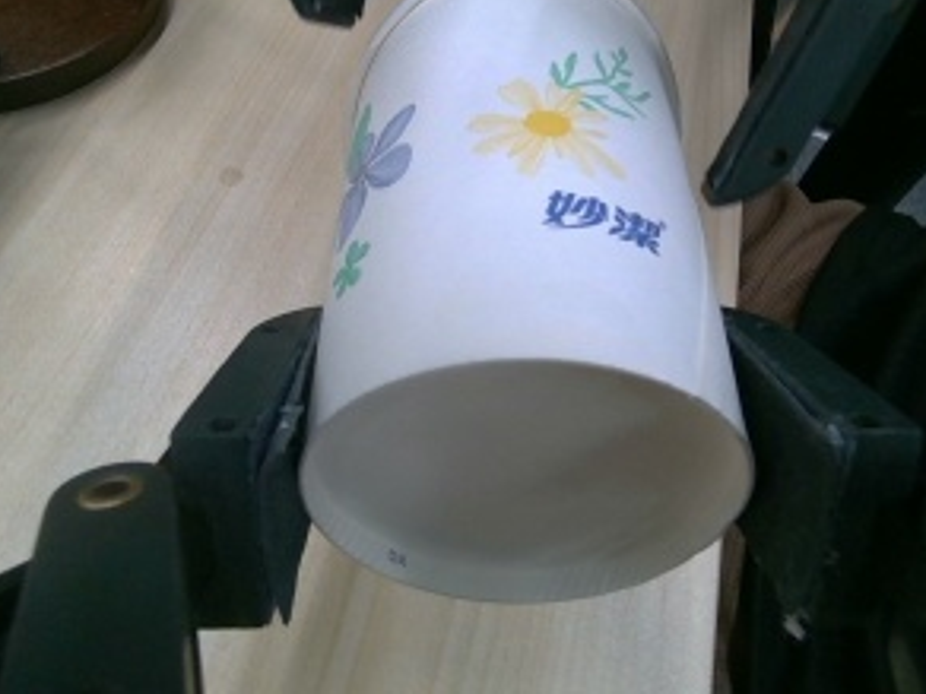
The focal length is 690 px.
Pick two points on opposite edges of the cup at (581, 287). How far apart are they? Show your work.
Real span ≈ 4.4 cm
Edges: (334, 252), (717, 307)
Span in pixels = sqrt((717 - 334)^2 + (307 - 252)^2) = 387 px
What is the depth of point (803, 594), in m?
0.067
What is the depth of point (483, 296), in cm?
6.5
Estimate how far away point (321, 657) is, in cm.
14.1
